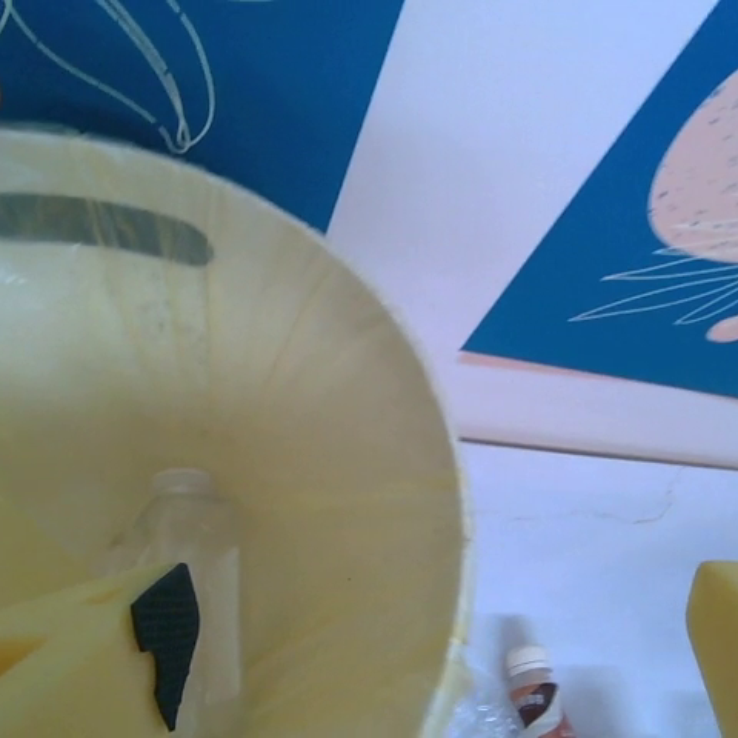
Which side of the photo is the brown-labelled bottle at column 531, row 692 not on, right or left?
Answer: left
From the camera's view, does the brown-labelled bottle at column 531, row 692 add to the count of things on the gripper's left side?
Answer: no
